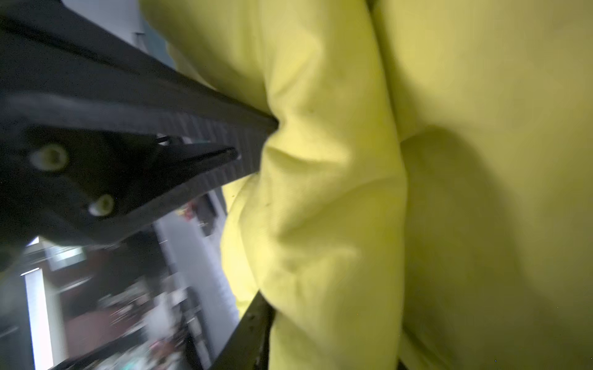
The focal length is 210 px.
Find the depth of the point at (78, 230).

0.072 m

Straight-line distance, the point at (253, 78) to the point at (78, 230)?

0.078 m

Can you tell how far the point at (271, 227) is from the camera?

0.067 m

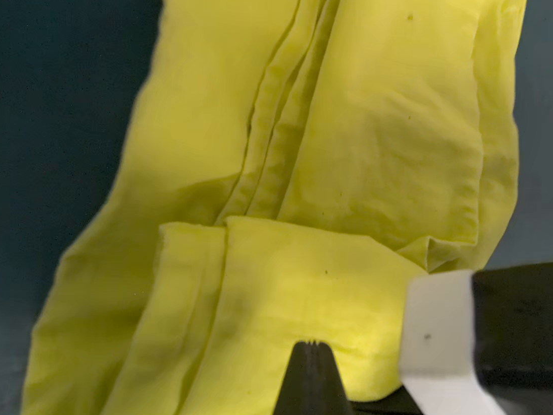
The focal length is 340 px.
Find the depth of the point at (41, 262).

0.142 m

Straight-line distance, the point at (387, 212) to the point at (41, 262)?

0.154 m

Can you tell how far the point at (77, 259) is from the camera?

0.134 m

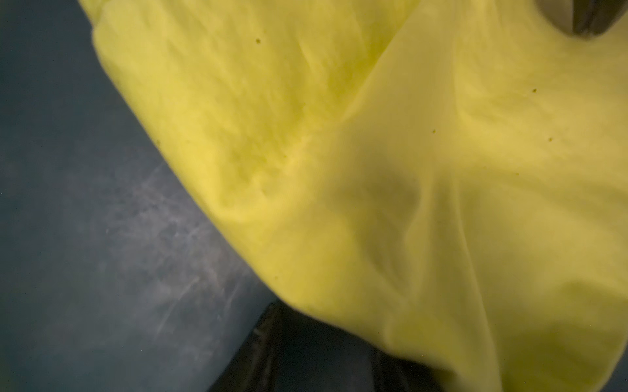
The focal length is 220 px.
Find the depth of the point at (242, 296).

0.097 m

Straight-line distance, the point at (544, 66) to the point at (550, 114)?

0.025 m

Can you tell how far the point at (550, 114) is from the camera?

0.109 m

